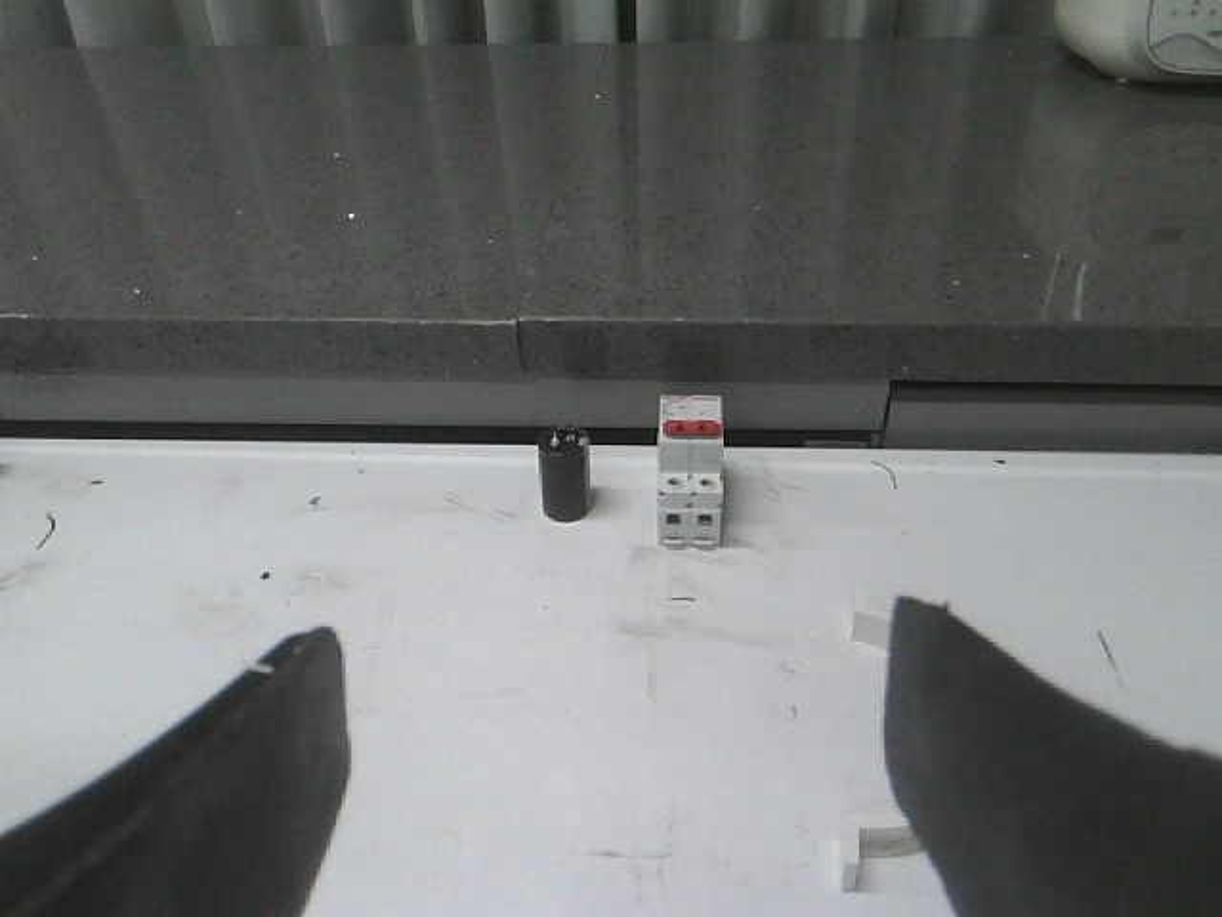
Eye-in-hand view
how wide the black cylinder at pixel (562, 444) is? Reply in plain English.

I'd put it at 2.7 centimetres.

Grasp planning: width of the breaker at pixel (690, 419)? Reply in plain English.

Just about 3.4 centimetres.

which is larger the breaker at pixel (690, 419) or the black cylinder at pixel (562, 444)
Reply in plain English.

I think the breaker.

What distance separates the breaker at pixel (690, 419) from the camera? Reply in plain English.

Approximately 50.8 centimetres.

